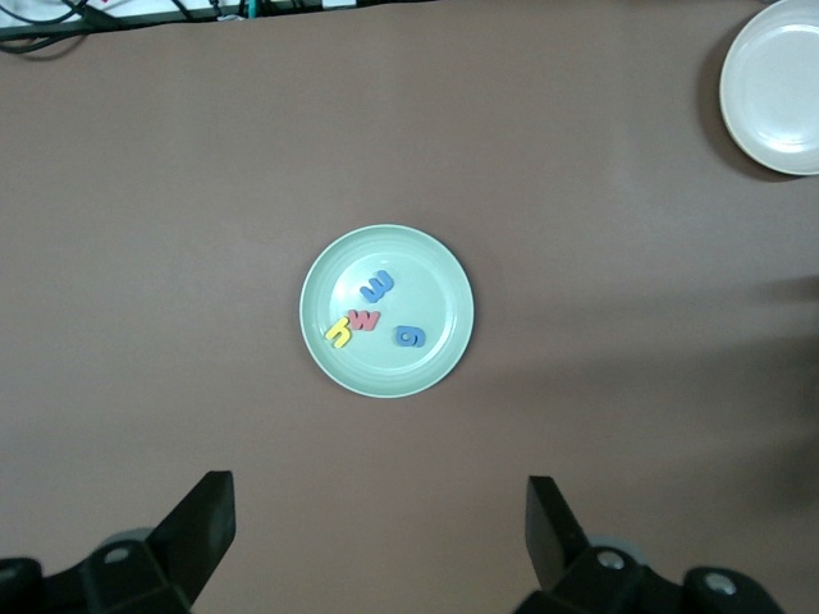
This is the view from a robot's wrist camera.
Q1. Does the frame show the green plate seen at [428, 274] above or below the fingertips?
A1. Above

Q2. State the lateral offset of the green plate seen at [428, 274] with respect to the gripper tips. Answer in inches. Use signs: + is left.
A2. -1.1

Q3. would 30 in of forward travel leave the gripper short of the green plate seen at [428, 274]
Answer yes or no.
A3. No

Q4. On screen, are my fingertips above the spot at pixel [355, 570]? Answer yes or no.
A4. Yes

